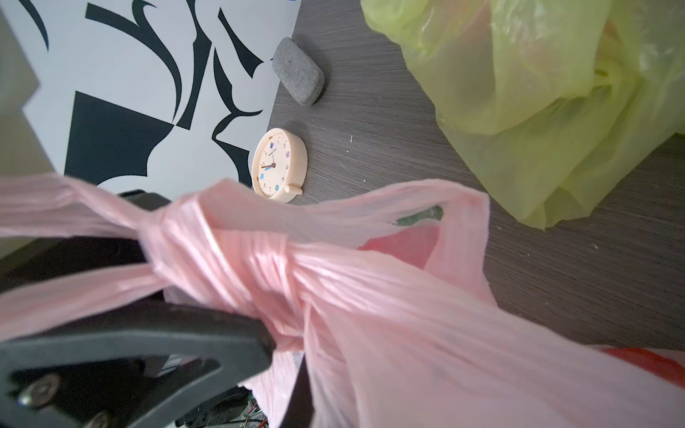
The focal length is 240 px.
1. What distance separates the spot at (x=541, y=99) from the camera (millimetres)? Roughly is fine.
120
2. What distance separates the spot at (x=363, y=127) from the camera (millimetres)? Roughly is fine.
344
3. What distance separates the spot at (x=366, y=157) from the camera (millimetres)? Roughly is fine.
336
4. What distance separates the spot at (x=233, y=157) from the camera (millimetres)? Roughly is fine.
566
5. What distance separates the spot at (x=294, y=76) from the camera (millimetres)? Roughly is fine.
411
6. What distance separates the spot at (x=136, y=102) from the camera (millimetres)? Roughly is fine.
422
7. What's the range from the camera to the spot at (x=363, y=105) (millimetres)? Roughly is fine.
346
